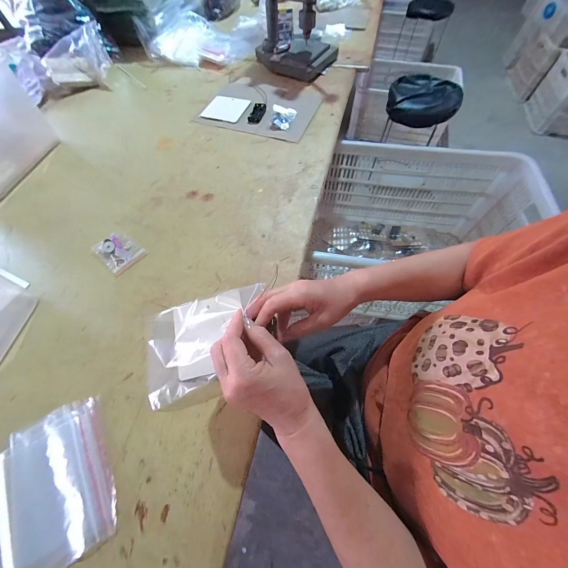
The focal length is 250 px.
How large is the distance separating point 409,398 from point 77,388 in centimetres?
42.3

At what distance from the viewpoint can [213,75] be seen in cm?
73.5

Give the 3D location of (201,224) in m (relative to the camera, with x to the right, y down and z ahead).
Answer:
(-0.152, -0.109, 0.457)

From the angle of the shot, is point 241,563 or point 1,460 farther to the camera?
point 241,563

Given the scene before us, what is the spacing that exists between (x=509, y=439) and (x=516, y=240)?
0.720 ft

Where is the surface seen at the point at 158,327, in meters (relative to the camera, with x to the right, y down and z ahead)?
(-0.182, 0.063, 0.361)

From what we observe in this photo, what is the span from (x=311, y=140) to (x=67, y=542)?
2.384 feet

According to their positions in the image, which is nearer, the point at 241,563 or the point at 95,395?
the point at 95,395

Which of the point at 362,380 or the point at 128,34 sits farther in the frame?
the point at 128,34

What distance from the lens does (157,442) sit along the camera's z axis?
0.29m

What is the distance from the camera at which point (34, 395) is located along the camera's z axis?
0.32m

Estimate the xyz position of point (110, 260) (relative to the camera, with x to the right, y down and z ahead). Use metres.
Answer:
(-0.291, -0.039, 0.418)

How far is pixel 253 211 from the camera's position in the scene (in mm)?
467

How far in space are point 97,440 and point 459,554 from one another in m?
0.37

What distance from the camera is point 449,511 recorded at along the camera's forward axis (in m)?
0.21

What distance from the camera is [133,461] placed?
0.935 ft

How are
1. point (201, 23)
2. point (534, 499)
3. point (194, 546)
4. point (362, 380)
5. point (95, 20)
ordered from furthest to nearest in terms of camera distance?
point (201, 23) > point (95, 20) > point (362, 380) > point (194, 546) > point (534, 499)

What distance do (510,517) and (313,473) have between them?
14.7 centimetres

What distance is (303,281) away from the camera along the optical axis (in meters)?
0.32

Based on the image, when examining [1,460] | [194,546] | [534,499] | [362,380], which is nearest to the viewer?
[534,499]

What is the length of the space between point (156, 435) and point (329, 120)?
0.71 meters

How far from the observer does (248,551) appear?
0.79m

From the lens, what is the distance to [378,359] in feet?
1.42
